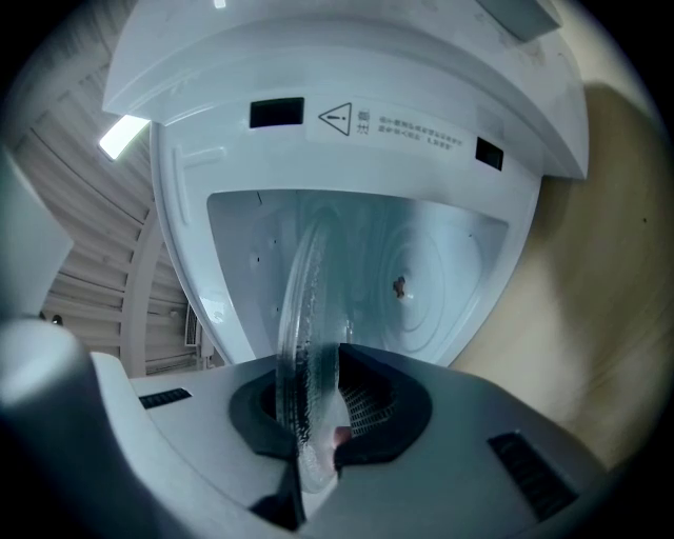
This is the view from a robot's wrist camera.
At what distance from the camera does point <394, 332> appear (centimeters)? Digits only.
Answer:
26.5
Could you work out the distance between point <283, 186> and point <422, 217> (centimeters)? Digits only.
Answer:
18.1
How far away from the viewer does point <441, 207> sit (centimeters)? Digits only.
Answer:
14.2
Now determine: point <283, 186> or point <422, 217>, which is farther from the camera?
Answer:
point <422, 217>
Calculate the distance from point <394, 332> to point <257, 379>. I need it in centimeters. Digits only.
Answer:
26.0
